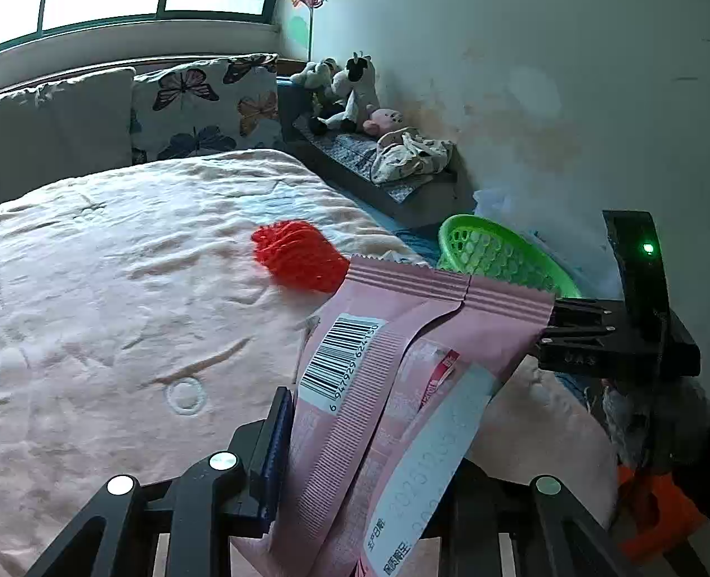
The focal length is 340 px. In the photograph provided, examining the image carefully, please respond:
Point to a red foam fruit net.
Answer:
(301, 255)

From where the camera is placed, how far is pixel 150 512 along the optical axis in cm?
5.5

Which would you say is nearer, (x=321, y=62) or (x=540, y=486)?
(x=540, y=486)

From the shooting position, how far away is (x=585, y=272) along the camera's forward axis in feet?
2.884

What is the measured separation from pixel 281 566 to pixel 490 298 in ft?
0.313

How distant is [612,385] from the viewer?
194 millimetres

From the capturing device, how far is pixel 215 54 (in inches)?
56.85

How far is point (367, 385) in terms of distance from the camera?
8.6 centimetres

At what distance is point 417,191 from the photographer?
41.08 inches

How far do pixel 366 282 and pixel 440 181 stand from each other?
1.079 meters

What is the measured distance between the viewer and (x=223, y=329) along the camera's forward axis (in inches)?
9.27

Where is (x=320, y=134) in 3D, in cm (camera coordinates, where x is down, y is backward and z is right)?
(-61.2, -126.5, -12.9)

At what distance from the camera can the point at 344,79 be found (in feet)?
3.832

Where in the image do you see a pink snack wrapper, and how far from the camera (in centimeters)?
[388,356], 8.7 centimeters

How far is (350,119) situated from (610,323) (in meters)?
1.198

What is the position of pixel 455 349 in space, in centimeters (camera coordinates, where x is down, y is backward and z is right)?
(1.4, -7.8, 2.4)

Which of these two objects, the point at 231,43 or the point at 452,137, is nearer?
the point at 452,137

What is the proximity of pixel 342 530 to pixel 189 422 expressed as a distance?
14.2cm

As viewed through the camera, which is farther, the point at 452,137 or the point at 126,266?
the point at 452,137
